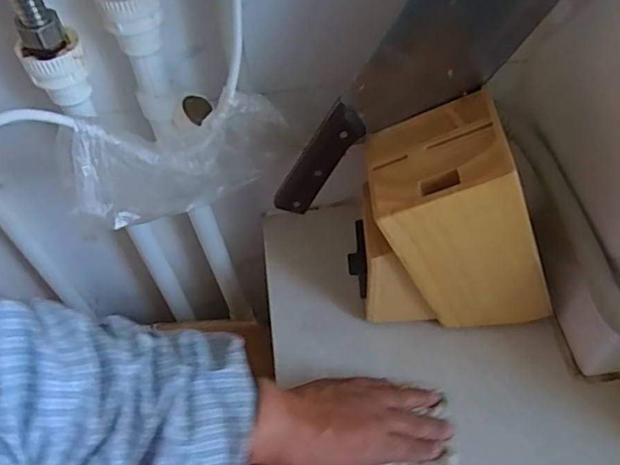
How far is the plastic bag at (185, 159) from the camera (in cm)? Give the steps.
Edges: (72, 180), (294, 140)
True size: about 17.8 cm
Apparent size = sqrt((294 - 72)^2 + (180 - 140)^2) = 226 px
Focal length: about 540 px
Distance from the camera = focal length * true size / apparent size = 540 * 17.8 / 226 = 42.5 cm
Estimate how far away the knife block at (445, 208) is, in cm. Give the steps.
Edges: (481, 89), (480, 328)
True size: about 20.2 cm
Apparent size = sqrt((481 - 480)^2 + (328 - 89)^2) = 239 px
Distance from the camera = focal length * true size / apparent size = 540 * 20.2 / 239 = 45.6 cm
